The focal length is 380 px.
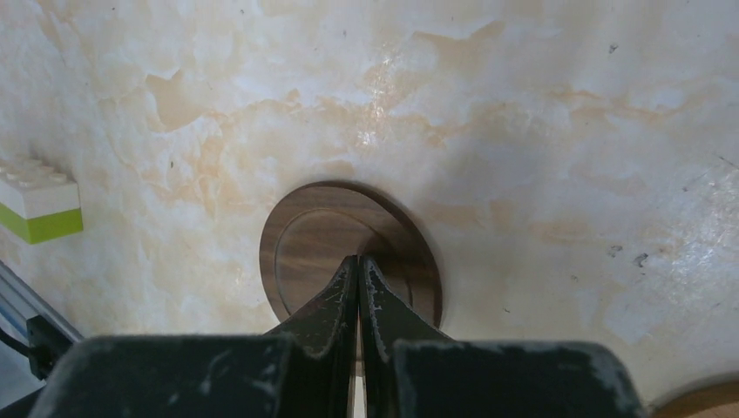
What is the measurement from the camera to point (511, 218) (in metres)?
0.126

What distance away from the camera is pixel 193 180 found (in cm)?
20.0

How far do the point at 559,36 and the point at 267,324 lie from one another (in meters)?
0.182

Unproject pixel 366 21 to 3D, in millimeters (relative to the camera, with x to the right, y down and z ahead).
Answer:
(-1, -67, 132)

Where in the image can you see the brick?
[38, 205]

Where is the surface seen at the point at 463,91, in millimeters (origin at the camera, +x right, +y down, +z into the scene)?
(30, -39, 123)

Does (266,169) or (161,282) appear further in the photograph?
(161,282)

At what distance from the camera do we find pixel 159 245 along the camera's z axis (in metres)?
0.232

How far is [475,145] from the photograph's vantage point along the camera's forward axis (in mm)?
125

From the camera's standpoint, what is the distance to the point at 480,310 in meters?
0.140

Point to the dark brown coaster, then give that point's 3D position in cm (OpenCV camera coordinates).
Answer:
(318, 239), at (-2.2, 1.2, 16.1)

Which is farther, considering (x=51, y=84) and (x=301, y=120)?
(x=51, y=84)

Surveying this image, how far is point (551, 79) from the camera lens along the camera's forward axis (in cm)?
11.0

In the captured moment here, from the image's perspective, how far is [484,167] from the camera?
0.412ft

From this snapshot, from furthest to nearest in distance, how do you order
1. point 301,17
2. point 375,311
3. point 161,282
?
point 161,282, point 301,17, point 375,311

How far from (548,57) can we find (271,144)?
11.3cm

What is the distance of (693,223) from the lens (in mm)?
103

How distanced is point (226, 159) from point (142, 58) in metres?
0.073

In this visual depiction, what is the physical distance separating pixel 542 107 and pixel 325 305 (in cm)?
8.6
